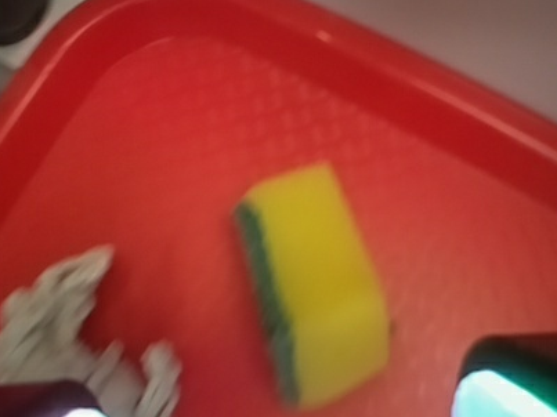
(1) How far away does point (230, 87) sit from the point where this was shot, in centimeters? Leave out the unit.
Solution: 15.9
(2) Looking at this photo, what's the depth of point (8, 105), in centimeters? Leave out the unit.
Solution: 14.6
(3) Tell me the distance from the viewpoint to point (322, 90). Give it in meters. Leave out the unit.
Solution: 0.158
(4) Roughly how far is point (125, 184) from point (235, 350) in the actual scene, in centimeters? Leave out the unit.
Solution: 6.4
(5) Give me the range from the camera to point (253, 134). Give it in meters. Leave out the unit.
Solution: 0.154
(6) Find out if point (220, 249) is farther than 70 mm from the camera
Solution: Yes
